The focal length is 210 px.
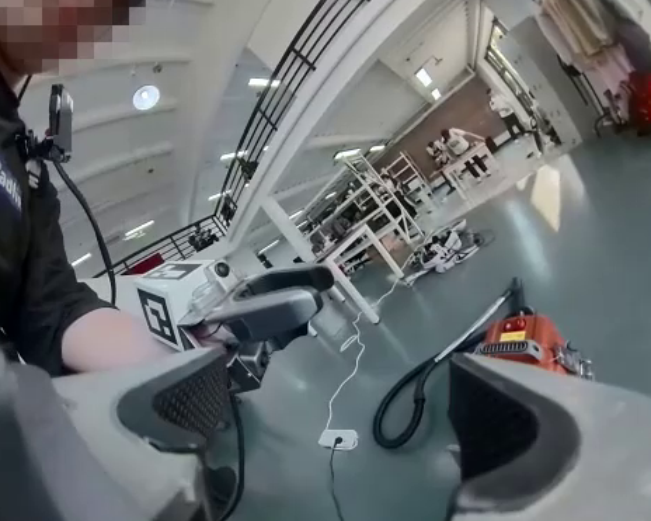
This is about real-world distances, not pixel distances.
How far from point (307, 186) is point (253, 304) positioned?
19.702 ft

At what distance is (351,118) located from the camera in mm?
3912

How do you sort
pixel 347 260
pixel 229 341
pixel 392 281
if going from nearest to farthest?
pixel 229 341 → pixel 392 281 → pixel 347 260

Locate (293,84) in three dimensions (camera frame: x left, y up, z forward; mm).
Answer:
(551, 2850, 2843)

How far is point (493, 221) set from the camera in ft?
5.596

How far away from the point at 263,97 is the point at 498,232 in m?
4.110

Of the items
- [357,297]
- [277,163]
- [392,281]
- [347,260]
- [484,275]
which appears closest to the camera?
[484,275]

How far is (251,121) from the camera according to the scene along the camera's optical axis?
3568 millimetres

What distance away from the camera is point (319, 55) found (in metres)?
2.369

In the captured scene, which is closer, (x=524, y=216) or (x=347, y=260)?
(x=524, y=216)

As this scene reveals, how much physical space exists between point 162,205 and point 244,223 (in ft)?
14.732

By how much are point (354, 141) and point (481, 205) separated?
3613 mm

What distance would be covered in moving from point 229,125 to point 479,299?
699.1cm

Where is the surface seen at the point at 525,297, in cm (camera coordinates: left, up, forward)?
(-101.4, -20.0, 82.8)

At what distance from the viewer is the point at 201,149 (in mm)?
4828

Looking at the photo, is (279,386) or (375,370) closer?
(375,370)

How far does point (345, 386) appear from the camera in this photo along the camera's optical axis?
1.338 meters

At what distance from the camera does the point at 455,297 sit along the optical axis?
1.305 m

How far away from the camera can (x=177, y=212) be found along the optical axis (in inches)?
292.24

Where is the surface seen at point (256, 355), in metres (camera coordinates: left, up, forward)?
(0.077, -0.105, 0.220)

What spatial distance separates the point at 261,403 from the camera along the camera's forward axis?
1.968 metres

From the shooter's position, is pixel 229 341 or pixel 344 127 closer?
pixel 229 341

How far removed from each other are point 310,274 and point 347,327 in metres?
2.131
